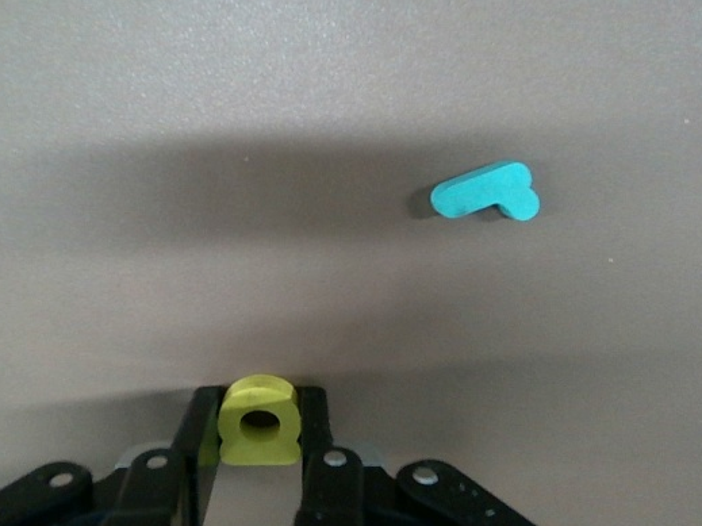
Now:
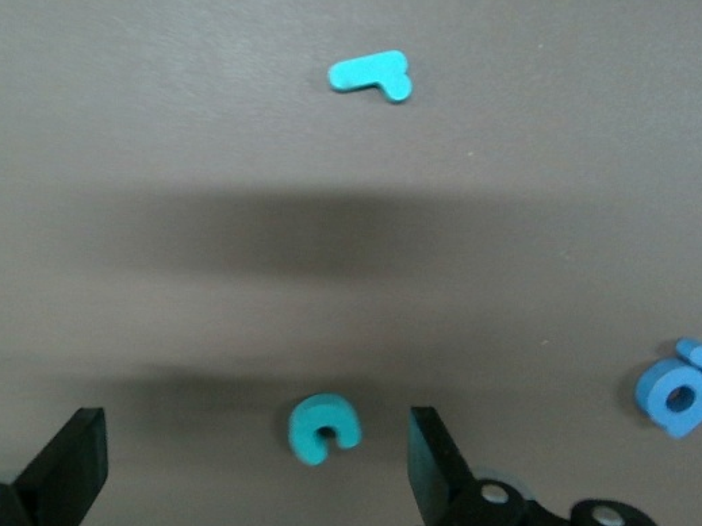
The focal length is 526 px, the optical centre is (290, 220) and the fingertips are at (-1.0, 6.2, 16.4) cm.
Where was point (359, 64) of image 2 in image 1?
[471, 185]
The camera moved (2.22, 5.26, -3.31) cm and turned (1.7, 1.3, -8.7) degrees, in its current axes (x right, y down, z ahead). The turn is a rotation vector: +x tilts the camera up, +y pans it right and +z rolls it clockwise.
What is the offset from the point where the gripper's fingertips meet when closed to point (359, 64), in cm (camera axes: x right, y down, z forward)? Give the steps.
In image 1: (471, 185)
Lens distortion: small
Without the rotation = (471, 185) rotated by (-1.7, -1.3, 8.7) degrees = (460, 227)
Shift in y = 227 − 64 = 163 px
Pixels from centre = 227 − 220 = 7 px
Depth = (focal length × move down − pixels from centre × move ahead) ÷ shift = (526 × 5.26 − 7 × (-3.31)) ÷ 163 = (2766.76 − (-23.17)) ÷ 163 = 2789.93 ÷ 163 = 17.1 cm
Right of the camera = (x − centre x) × depth ÷ focal length = (359 − 290) × 17.1 ÷ 526 = 2.2 cm
Down from the camera = (y − centre y) × depth ÷ focal length = (64 − 220) × 17.1 ÷ 526 = -5.1 cm
From the fingertips = (right, down, depth) − fingertips = (2.2, -5.1, 17.1) − (-1.0, 6.2, 16.4) = (3.2, -11.3, 0.7) cm
Would closing now pinch that exact spot? no
